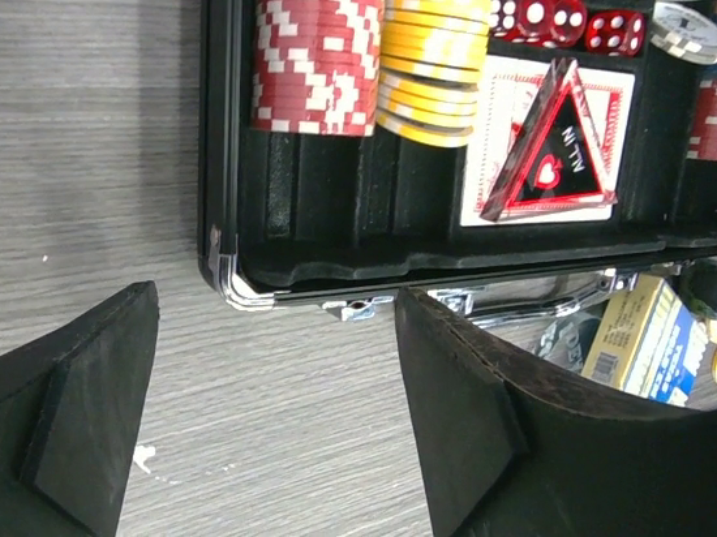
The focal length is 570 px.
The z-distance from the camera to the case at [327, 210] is 211 mm.
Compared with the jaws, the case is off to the right.
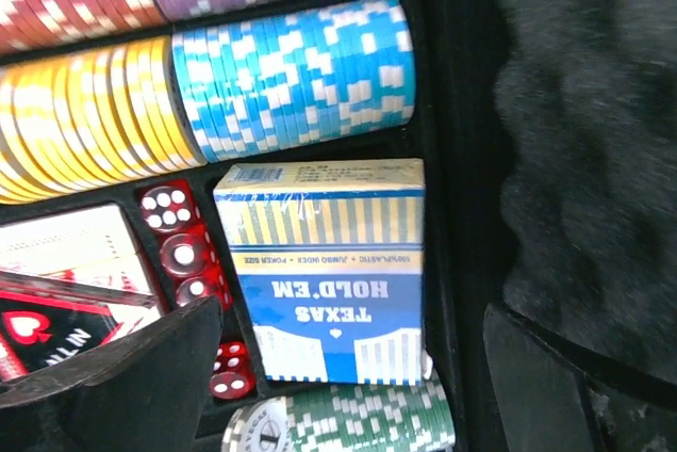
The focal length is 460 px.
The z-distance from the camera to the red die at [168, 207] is 160 mm.
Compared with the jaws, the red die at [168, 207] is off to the left.
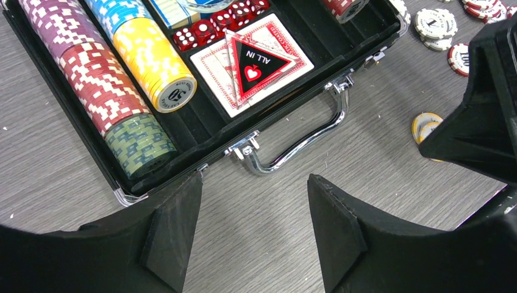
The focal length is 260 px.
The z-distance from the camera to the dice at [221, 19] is 234 mm.
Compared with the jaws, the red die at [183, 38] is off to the left.
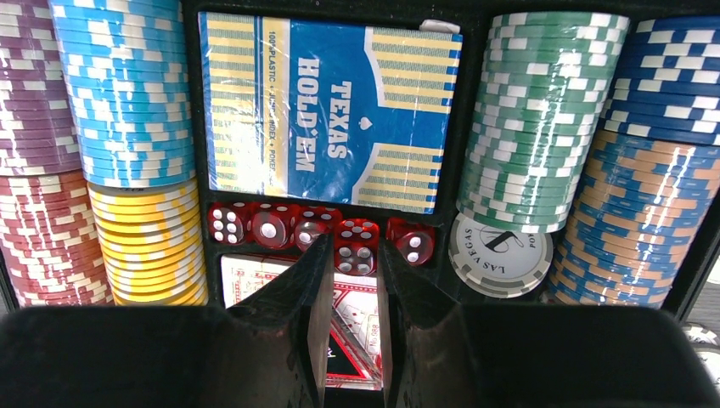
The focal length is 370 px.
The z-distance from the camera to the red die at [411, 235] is 149 mm.
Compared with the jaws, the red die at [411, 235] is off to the right.
